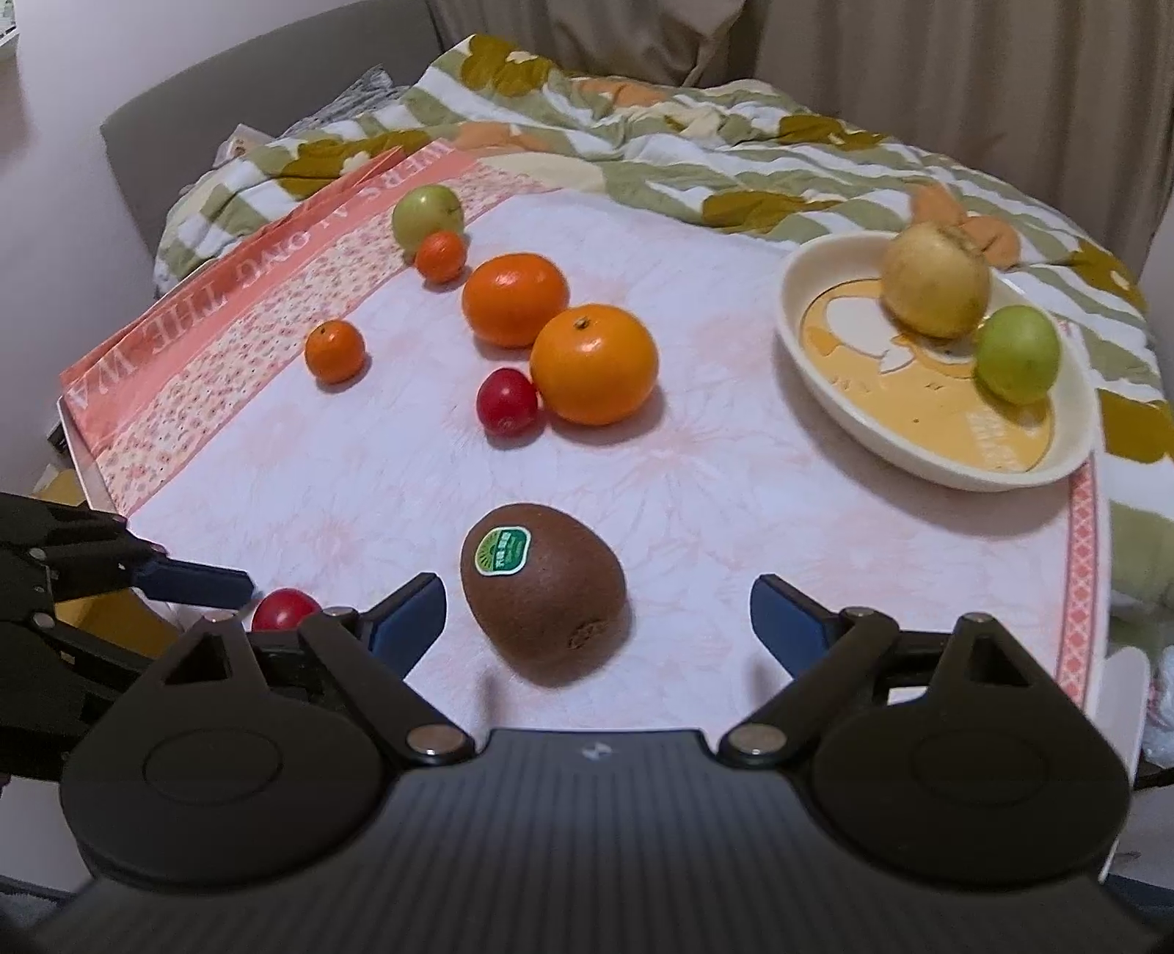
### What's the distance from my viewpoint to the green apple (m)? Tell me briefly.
About 0.348 meters.

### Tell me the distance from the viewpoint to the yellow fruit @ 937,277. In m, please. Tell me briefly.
Approximately 0.243 meters.

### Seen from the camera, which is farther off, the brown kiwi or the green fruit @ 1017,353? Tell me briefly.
The green fruit sits farther back.

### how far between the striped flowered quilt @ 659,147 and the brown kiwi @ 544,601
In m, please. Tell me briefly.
Straight line: 0.920 meters.

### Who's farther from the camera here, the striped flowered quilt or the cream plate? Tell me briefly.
Looks like the striped flowered quilt.

